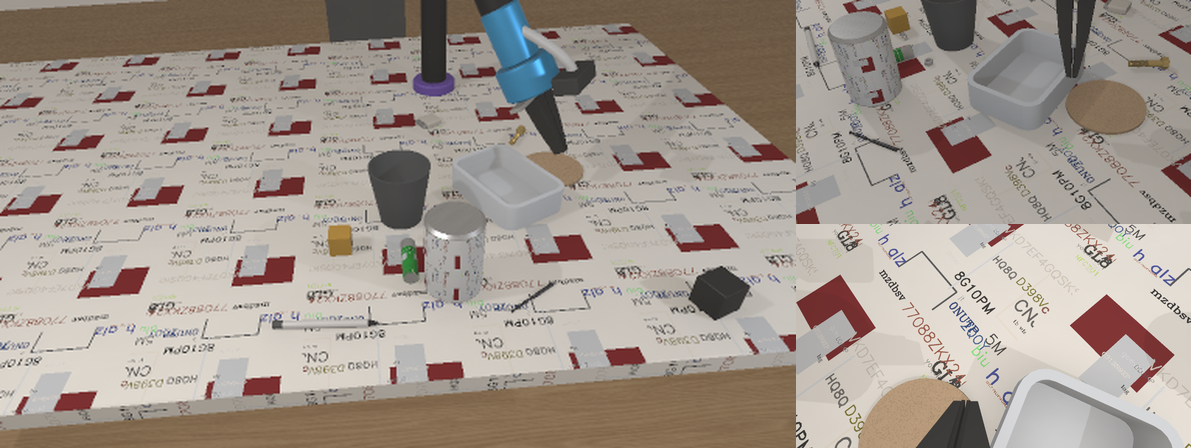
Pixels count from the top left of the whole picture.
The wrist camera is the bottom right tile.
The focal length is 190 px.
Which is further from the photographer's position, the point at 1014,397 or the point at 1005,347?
the point at 1005,347

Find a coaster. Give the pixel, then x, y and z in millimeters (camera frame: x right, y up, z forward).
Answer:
(907, 413), at (-74, -67, 168)

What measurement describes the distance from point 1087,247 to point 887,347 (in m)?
0.235

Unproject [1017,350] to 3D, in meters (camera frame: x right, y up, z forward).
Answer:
(0.022, -0.014, 0.184)

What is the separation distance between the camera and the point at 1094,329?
7.38 inches

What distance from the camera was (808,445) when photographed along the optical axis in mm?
167

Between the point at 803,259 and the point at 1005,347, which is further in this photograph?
the point at 803,259

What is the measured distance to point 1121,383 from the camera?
0.566 ft

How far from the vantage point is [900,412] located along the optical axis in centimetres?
16.9

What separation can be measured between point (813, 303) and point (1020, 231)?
239mm

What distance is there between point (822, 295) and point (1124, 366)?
31.3cm

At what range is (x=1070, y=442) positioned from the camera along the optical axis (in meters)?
0.158

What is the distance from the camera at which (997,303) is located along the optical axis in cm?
19.9

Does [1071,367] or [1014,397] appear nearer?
[1014,397]

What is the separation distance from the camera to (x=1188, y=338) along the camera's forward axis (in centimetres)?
18.2

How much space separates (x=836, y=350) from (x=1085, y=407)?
0.782 feet

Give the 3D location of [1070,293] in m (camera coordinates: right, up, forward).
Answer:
(0.079, 0.044, 0.199)

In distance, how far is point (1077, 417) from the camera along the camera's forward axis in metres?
0.163
